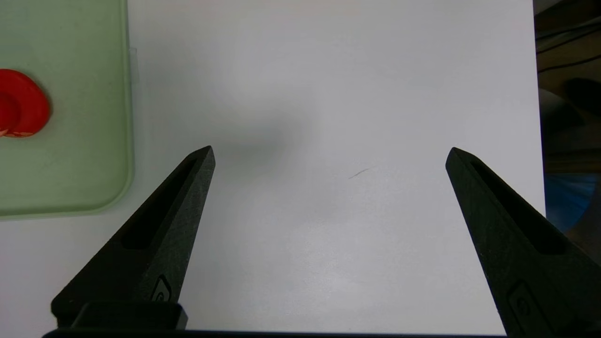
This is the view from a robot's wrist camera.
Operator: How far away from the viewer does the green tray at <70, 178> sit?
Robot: 0.252 metres
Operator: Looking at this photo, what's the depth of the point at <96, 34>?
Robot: 0.258 metres
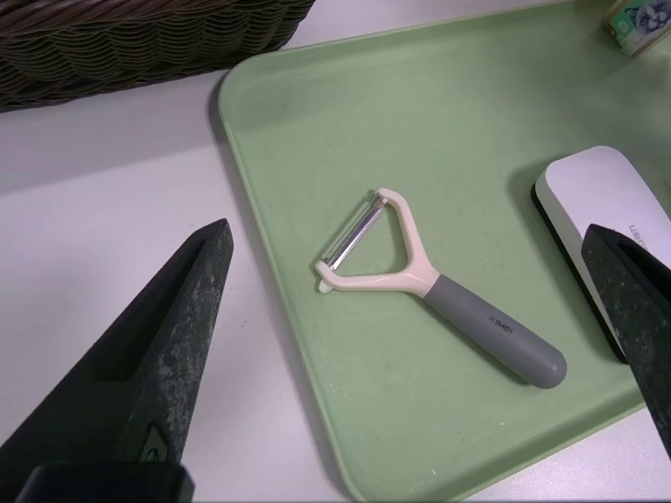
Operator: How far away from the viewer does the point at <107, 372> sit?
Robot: 0.077 metres
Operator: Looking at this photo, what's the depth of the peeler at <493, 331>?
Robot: 0.241 metres
